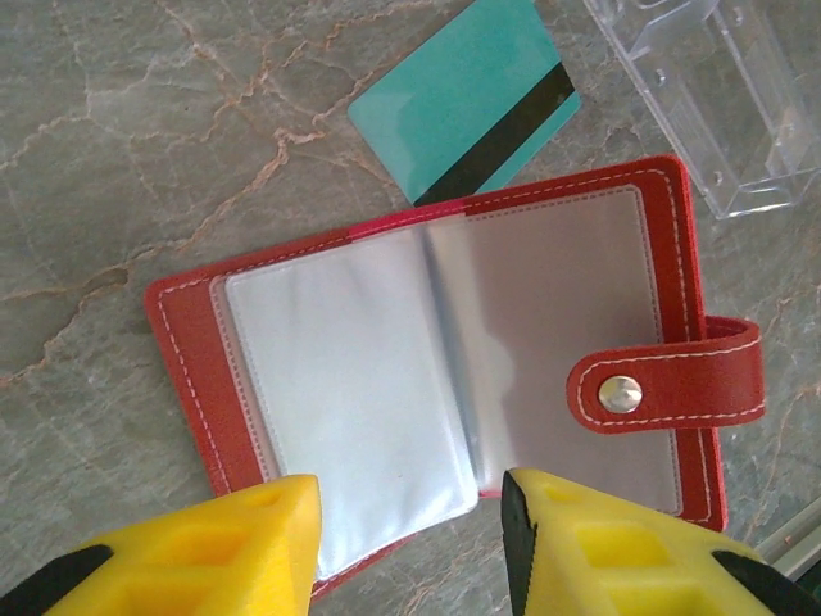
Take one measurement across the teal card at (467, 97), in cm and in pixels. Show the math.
Actual span ≈ 5.4 cm
Edge pixels: (424, 44), (524, 166)
Span in pixels = √((524 - 424)² + (166 - 44)²) = 158 px
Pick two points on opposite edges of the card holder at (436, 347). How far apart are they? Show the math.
Actual span ≈ 13.9 cm
Edge pixels: (199, 451), (756, 328)
Span in pixels = √((756 - 199)² + (451 - 328)²) = 570 px
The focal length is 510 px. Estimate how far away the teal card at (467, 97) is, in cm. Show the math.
Depth = focal length · actual span / span in pixels = 510 · 5.4 / 158 = 17.4 cm
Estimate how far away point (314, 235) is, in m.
0.15
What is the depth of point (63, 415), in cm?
12.1
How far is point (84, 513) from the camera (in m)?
0.12
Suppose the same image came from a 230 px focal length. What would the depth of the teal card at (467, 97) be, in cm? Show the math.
Depth = focal length · actual span / span in pixels = 230 · 5.4 / 158 = 7.9 cm
